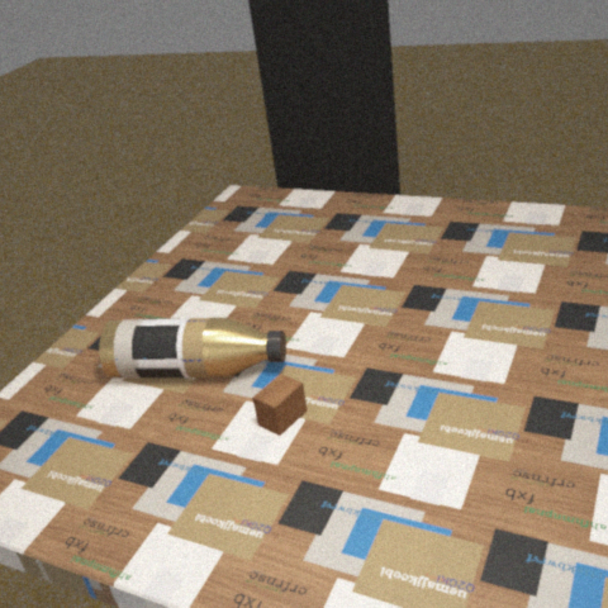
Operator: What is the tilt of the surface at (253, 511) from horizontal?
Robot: 0°
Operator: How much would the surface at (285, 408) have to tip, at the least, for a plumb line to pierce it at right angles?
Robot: 89°
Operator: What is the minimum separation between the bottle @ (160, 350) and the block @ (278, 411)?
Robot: 33 millimetres
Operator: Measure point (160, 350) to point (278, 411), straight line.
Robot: 141 millimetres
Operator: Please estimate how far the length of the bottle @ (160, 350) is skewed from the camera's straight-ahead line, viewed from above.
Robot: 78°
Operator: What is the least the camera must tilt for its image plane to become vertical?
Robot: 32°
